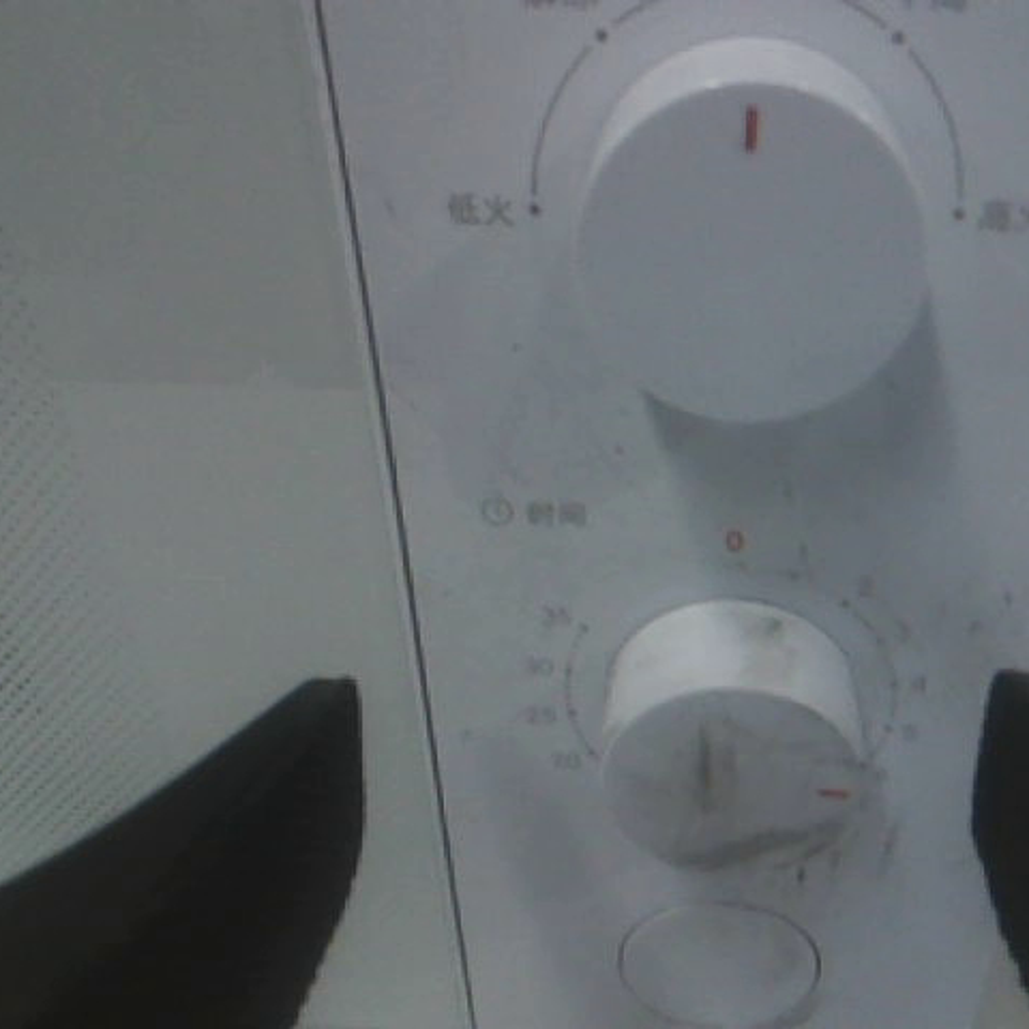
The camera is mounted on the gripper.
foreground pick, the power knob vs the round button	The power knob.
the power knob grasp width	3.4 cm.
